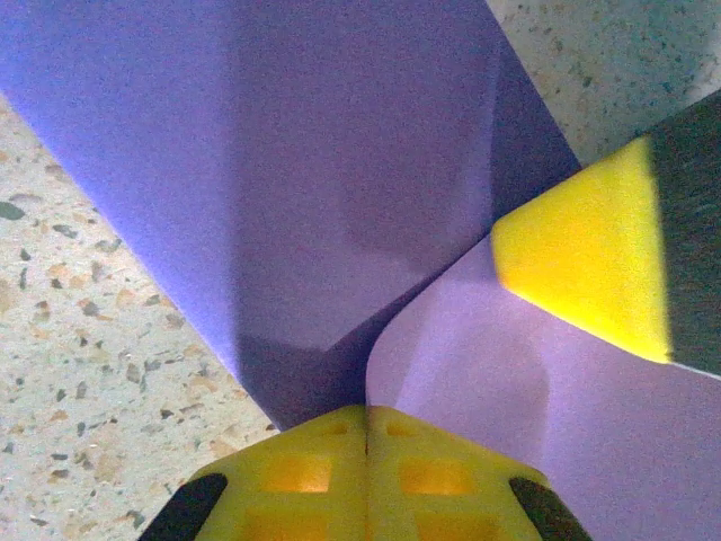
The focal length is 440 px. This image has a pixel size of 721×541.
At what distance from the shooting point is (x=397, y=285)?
0.10 metres

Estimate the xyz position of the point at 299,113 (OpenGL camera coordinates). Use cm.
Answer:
(-1.2, 3.2, -8.9)

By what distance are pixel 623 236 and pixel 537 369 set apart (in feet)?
0.15

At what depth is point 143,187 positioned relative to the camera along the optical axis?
82 mm

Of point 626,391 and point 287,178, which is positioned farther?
point 626,391

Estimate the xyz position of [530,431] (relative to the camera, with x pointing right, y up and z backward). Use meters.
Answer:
(0.041, -0.039, -0.104)

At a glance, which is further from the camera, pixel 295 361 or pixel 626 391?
pixel 626 391

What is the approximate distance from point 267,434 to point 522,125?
90 millimetres

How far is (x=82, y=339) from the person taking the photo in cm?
8.0

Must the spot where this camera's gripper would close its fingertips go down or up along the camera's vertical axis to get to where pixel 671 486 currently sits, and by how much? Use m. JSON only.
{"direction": "down", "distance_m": 0.025}

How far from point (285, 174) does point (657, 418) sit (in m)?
0.11

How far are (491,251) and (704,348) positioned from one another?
4.5 cm

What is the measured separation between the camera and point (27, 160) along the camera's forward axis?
7.7 cm

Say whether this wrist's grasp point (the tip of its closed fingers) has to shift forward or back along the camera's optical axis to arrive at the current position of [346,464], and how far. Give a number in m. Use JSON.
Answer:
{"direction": "back", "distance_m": 0.026}

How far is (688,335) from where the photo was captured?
0.212ft

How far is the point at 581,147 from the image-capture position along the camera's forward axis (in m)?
0.11

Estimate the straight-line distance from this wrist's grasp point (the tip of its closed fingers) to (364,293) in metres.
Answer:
0.03

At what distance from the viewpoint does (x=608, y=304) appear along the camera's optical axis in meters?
0.07

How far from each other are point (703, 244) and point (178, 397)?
92 mm

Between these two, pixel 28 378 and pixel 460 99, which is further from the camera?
pixel 460 99

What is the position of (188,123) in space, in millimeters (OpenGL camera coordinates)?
(-33, 28, -83)

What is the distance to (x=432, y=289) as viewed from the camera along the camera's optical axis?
9.7 cm

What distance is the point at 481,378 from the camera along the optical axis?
100 millimetres

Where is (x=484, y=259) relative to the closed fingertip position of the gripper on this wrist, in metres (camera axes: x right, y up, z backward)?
(0.027, 0.037, -0.007)
